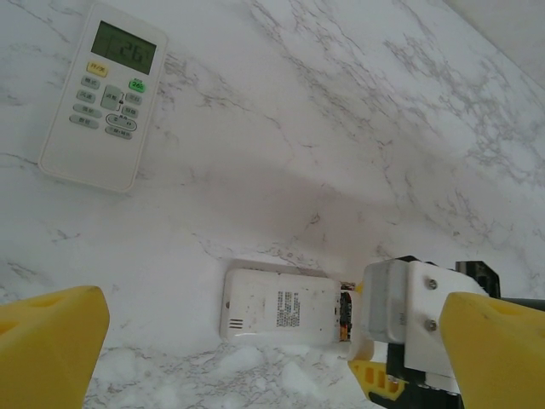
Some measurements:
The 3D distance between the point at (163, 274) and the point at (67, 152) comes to 9.9 cm.
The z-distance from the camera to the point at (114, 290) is 21.2 cm.
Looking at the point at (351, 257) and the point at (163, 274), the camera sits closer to the point at (163, 274).
